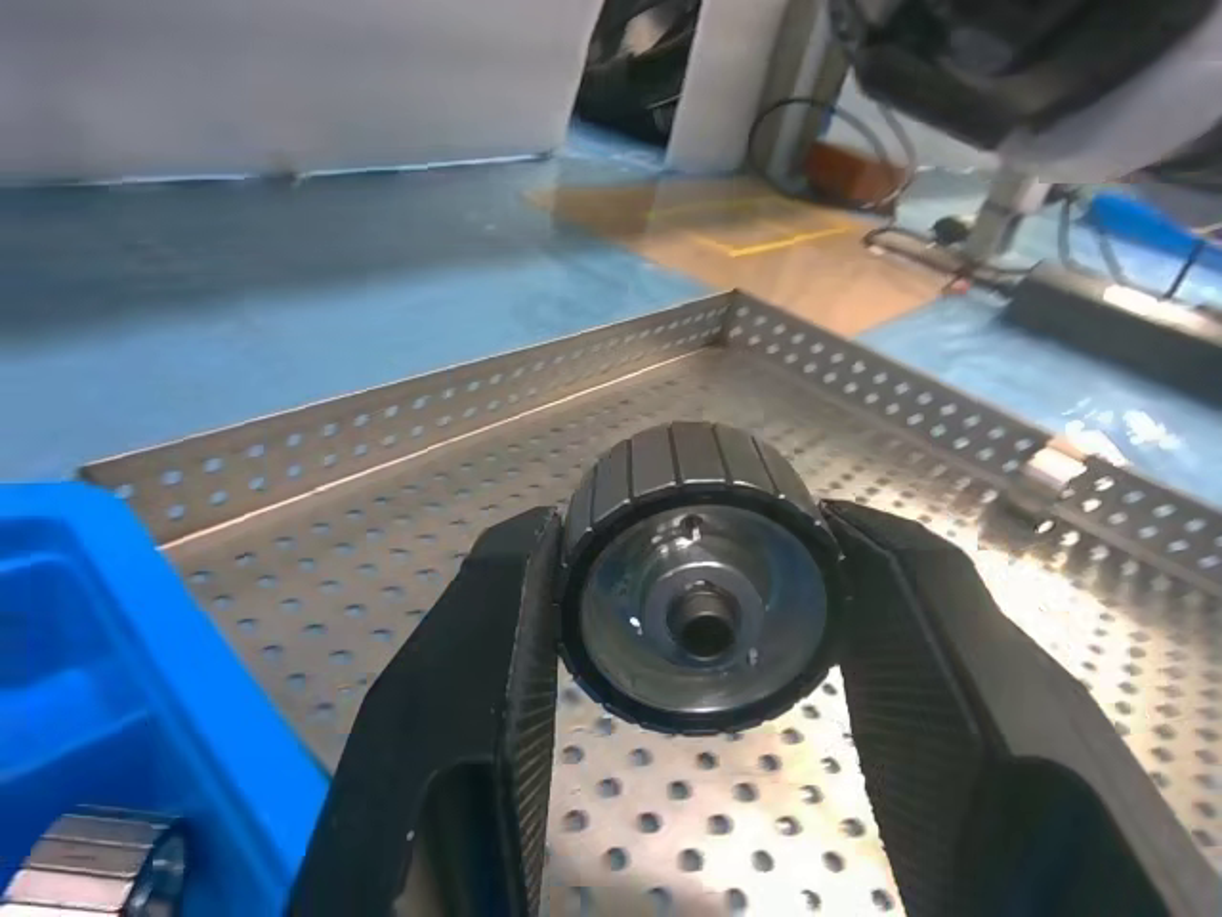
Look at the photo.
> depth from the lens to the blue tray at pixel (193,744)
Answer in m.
0.163 m.
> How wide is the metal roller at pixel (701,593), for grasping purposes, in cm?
3.5 cm.
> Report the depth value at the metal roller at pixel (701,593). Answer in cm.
9.3 cm.
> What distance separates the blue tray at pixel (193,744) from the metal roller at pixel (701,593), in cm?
13.2 cm.
